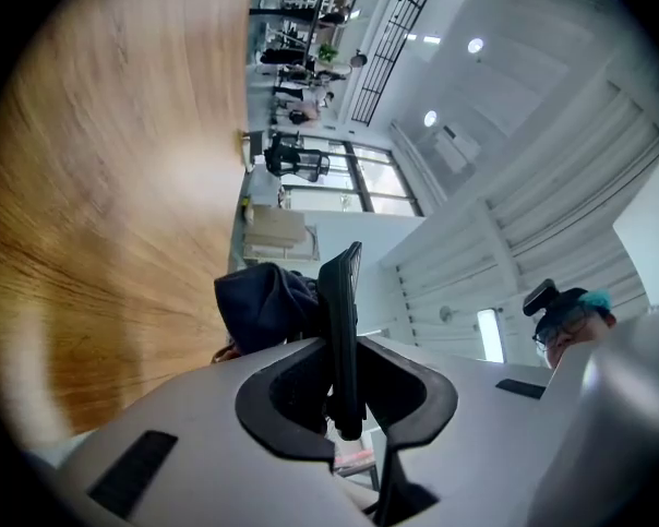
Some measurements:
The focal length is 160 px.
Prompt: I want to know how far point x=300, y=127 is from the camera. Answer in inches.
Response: 163.4

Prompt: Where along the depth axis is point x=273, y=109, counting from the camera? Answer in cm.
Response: 357.2

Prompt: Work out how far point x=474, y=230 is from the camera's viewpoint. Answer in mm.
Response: 1461

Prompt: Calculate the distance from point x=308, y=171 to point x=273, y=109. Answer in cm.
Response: 373.6

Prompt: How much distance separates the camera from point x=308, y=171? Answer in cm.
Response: 211.5

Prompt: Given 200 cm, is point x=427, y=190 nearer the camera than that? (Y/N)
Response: N

